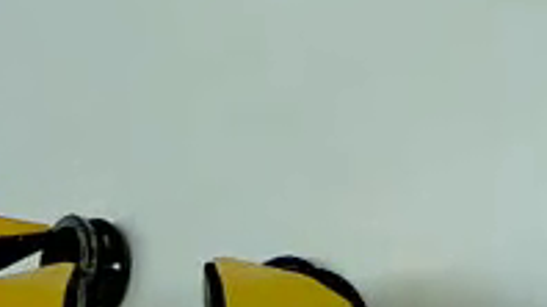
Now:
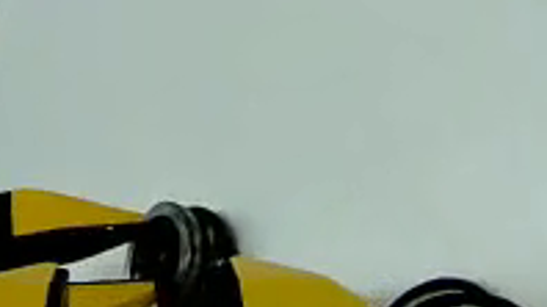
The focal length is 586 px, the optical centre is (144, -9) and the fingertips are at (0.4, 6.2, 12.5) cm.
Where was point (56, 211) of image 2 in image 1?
out of view
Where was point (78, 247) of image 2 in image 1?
out of view
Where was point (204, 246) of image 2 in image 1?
[100, 250]
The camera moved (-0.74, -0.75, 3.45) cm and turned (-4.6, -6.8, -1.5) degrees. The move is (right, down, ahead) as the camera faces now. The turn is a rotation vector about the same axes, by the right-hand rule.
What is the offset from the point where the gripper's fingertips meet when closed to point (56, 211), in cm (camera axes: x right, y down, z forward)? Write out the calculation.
In image 1: out of view, so can't triangulate
Estimated depth ≈ 19.2 cm
Right of the camera ≈ -3.0 cm
Down from the camera ≈ 7.6 cm
Offset = (right, down, depth) − fingertips = (-3.0, 7.6, 19.2) − (0.4, 6.2, 12.5) = (-3.4, 1.4, 6.7) cm
If I closed now, would that point be between the fingertips? no
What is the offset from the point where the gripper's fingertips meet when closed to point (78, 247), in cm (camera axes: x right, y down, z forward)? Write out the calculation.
In image 1: out of view, so can't triangulate
Estimated depth ≈ 19.3 cm
Right of the camera ≈ -2.3 cm
Down from the camera ≈ 9.1 cm
Offset = (right, down, depth) − fingertips = (-2.3, 9.1, 19.3) − (0.4, 6.2, 12.5) = (-2.7, 2.9, 6.8) cm
If I closed now, would that point be between the fingertips? no
